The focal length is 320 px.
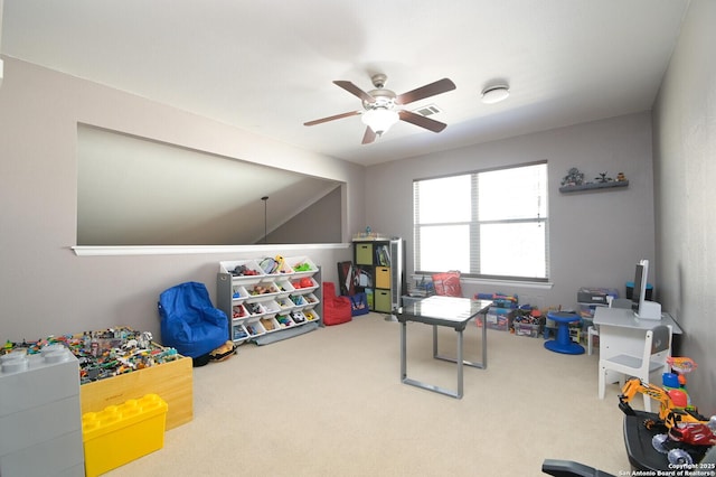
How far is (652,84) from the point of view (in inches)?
117

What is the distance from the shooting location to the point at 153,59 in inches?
97.3

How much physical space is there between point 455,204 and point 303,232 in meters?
3.25

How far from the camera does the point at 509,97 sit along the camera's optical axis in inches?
127

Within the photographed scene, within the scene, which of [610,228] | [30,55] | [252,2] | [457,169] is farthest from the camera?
[457,169]

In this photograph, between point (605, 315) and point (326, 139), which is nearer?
point (605, 315)

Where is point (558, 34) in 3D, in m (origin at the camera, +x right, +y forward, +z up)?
(1.41, 2.22, 1.43)

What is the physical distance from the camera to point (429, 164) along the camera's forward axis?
5.23 meters

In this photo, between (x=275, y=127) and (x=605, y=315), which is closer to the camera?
(x=605, y=315)

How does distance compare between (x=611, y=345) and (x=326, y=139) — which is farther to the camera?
(x=326, y=139)

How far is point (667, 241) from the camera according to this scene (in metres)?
2.91

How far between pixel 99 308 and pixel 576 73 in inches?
187

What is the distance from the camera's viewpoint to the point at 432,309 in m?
2.85

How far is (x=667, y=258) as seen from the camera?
292 centimetres

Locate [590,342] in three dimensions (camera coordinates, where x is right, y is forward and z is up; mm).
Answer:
(2443, 3320, -1089)

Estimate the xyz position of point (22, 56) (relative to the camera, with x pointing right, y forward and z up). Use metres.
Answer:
(-2.56, 2.41, 1.39)

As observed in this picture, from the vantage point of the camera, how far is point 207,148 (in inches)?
140

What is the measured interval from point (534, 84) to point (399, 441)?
3180mm

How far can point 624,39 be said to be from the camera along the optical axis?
7.47ft

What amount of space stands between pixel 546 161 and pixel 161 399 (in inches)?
189

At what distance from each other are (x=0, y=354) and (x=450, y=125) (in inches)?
180

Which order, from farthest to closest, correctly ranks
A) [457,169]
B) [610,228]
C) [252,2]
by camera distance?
[457,169] > [610,228] > [252,2]

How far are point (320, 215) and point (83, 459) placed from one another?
5087mm
